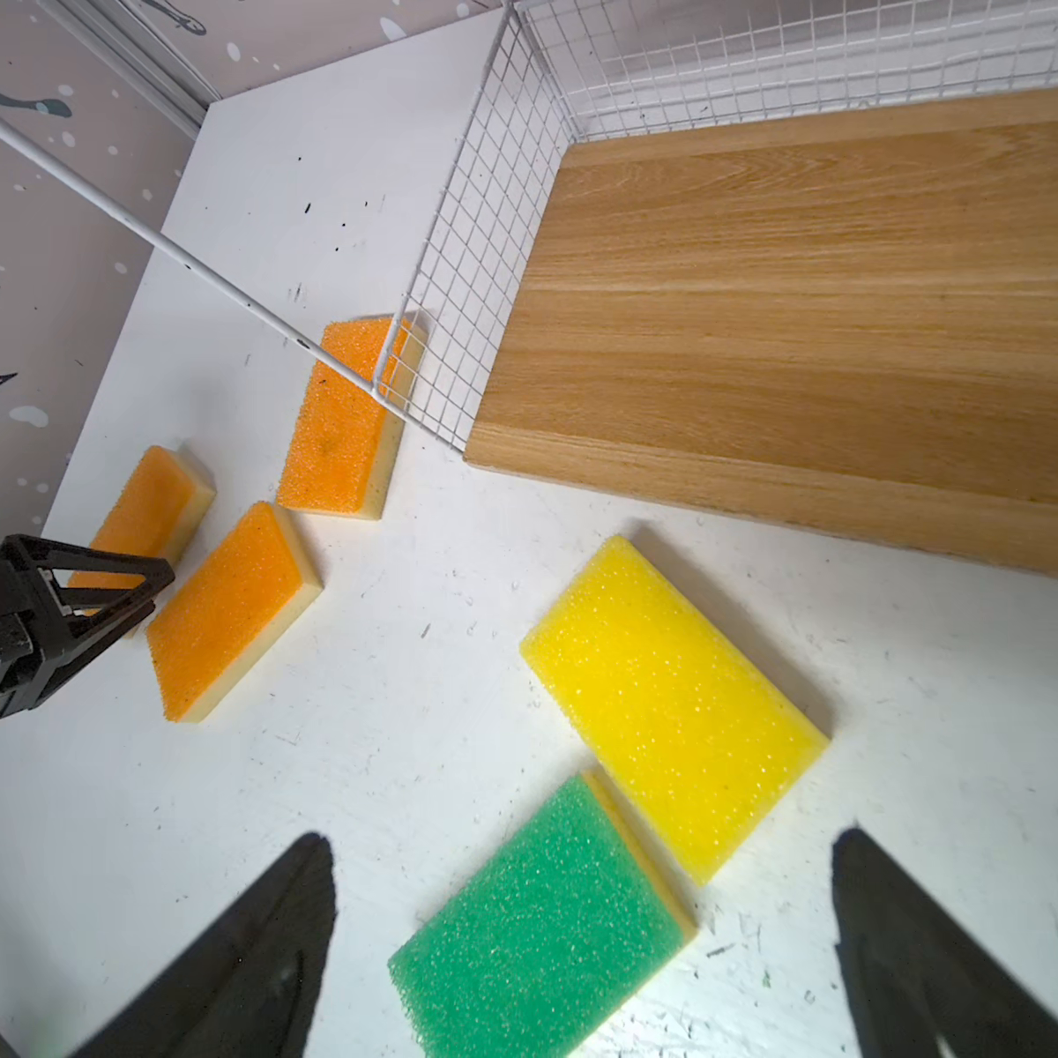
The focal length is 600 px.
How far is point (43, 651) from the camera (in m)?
0.292
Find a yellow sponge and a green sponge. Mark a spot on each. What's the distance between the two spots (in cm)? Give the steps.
Yellow sponge: at (704, 743), depth ≈ 22.4 cm
Green sponge: at (563, 923), depth ≈ 22.8 cm
Offset in the image plane ≈ 8.5 cm
Depth offset = 22.8 - 22.4 = 0.4 cm
Total distance = √(offset in the image plane² + depth offset²) = √(8.5² + 0.4²) = 8.5 cm
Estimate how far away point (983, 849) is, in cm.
19.8
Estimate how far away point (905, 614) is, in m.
0.226
